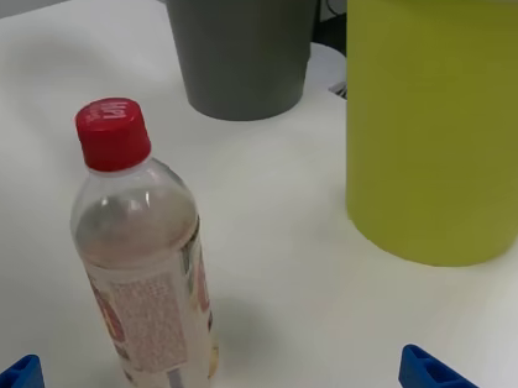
Shooting from very close at one fixed distance, which of the red cap at <108, 136> or the bottle at <136, 235> would need more photos stitched together to cover all of it?
A. the bottle
B. the red cap
A
Would the bottle at <136, 235> take up less room on the table than the red cap at <108, 136>?
A. yes
B. no
B
Someone facing the camera is told to glance toward the red cap at <108, 136>. With 12 o'clock straight ahead, should they glance nearer 9 o'clock or 3 o'clock?
A. 9 o'clock
B. 3 o'clock
B
